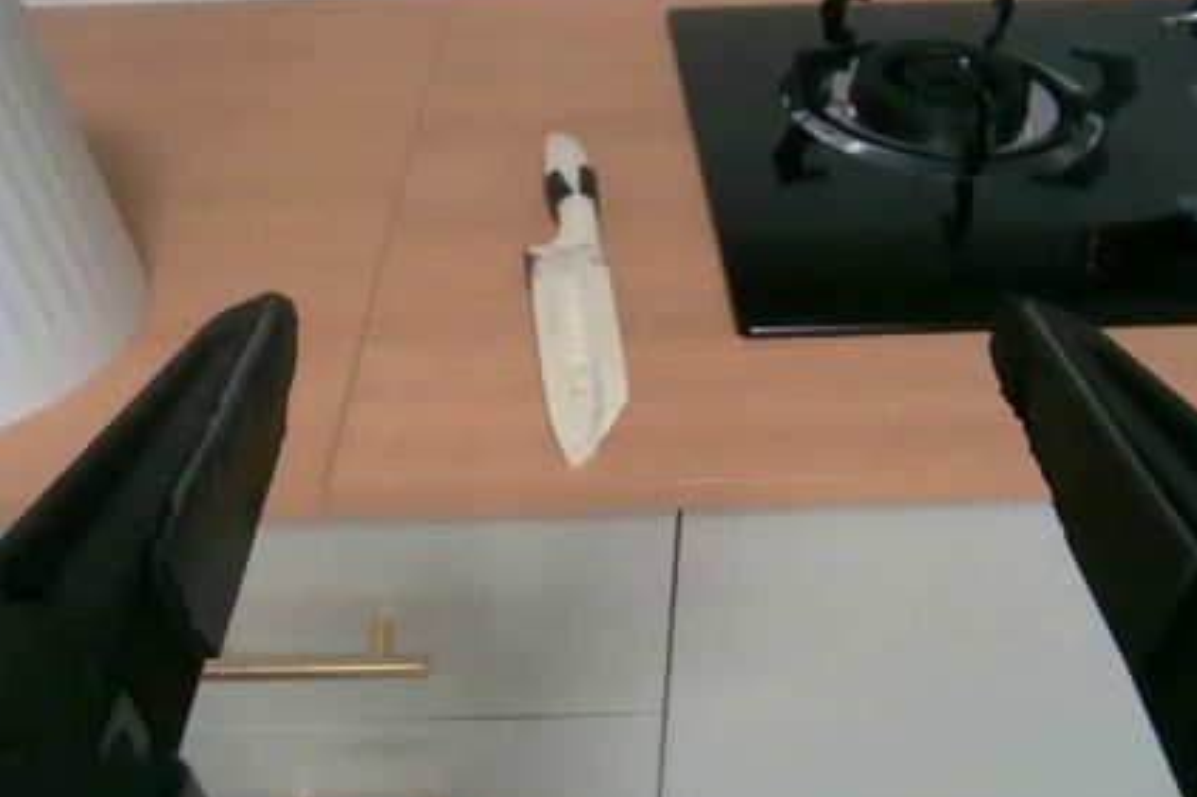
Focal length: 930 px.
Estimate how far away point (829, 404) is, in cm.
43.9
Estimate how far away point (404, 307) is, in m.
0.49
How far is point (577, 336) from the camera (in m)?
0.46
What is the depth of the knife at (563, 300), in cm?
47.6
